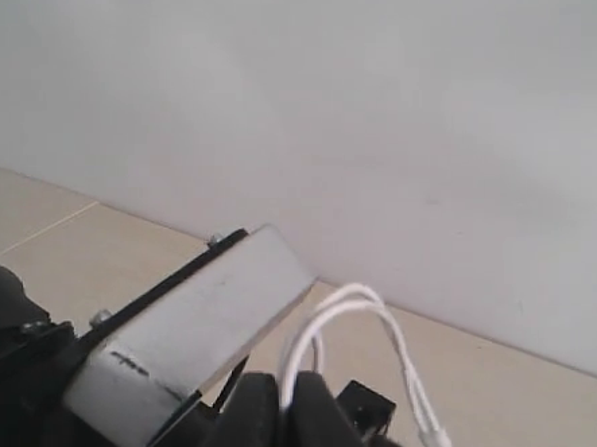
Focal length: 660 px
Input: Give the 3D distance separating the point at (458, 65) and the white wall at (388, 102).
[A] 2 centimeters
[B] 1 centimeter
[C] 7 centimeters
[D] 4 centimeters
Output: C
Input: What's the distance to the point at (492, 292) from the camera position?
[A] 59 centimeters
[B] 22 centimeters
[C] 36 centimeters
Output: A
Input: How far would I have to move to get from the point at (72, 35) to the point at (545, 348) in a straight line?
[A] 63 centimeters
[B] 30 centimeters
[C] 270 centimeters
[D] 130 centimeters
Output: A
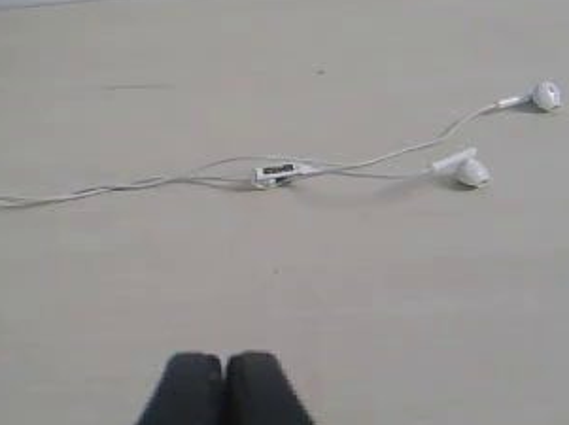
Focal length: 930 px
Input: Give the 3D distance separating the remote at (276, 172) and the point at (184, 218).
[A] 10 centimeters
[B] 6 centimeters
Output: B
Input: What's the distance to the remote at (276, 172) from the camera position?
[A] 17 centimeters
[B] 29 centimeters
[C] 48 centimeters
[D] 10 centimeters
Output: C
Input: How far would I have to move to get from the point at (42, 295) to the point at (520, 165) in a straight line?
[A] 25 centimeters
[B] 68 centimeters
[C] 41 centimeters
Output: A
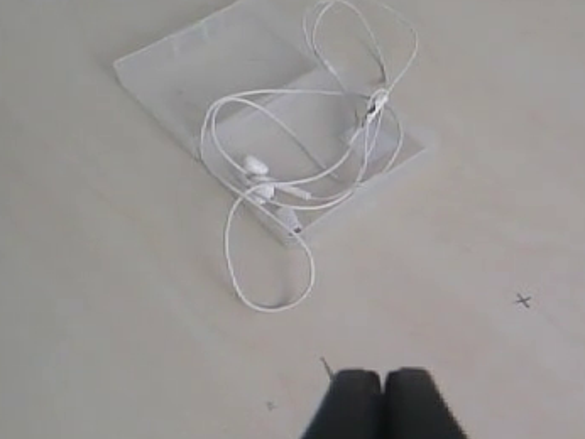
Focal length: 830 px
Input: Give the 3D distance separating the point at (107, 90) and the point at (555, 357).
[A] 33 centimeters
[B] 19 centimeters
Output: A
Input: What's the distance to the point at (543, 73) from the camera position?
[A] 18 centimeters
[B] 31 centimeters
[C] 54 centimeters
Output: C
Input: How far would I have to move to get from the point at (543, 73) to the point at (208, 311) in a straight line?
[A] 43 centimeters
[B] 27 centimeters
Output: B
